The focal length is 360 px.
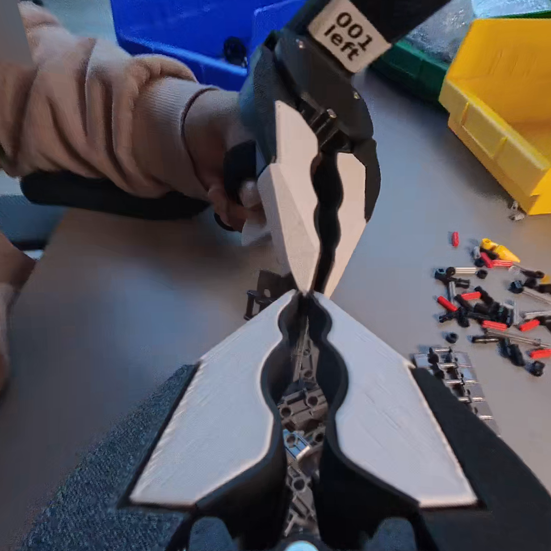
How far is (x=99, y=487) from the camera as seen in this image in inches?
2.49

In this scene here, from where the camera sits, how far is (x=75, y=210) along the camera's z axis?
0.344m

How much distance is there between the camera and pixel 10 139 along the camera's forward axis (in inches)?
13.06

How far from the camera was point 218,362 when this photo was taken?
0.312 feet

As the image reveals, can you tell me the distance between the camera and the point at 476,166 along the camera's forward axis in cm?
40.4

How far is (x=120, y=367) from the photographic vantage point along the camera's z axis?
22.8 centimetres

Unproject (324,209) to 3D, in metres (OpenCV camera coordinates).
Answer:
(0.027, -0.033, 0.192)

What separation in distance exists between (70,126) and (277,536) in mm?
316

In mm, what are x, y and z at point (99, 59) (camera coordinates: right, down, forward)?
(-120, -147, 292)

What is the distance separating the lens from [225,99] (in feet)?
0.811

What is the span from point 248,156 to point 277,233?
0.052 metres

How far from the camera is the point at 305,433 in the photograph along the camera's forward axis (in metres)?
0.193

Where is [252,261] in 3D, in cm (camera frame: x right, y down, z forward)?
(-1.7, -0.9, 29.7)

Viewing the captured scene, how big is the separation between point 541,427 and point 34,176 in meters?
0.437

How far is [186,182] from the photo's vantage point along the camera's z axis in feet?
0.951
